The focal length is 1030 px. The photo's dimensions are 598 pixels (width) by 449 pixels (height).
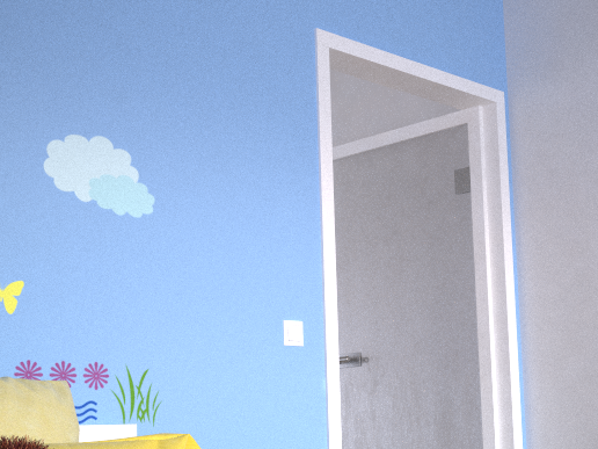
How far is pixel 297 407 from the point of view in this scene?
126 inches

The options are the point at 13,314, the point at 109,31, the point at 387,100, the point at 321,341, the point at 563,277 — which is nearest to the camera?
the point at 13,314

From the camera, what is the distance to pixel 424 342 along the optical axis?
13.9ft

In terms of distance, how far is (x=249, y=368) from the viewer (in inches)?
122

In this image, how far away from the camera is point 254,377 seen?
311 cm

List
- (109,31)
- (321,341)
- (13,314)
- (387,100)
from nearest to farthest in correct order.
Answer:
(13,314)
(109,31)
(321,341)
(387,100)

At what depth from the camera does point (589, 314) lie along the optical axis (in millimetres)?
3810

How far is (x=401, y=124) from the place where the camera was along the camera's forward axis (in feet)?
15.4

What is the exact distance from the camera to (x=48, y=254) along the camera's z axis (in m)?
2.73

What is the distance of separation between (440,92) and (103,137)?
159cm

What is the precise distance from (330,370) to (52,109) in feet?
3.91

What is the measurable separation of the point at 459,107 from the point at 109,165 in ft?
5.87

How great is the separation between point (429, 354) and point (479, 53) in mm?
1233

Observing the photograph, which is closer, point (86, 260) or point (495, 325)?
point (86, 260)

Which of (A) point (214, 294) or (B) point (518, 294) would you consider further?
(B) point (518, 294)

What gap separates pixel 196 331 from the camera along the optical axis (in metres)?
3.00

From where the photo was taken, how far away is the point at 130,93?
3.00m

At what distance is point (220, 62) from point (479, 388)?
1682 millimetres

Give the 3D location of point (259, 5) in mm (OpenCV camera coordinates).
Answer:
(-126, -701, 3393)

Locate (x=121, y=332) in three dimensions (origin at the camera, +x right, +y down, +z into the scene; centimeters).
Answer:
(-49, 30, 283)

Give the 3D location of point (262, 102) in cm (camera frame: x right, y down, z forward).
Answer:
(-11, -38, 333)

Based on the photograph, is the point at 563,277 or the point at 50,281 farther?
the point at 563,277

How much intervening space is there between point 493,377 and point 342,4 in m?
1.53
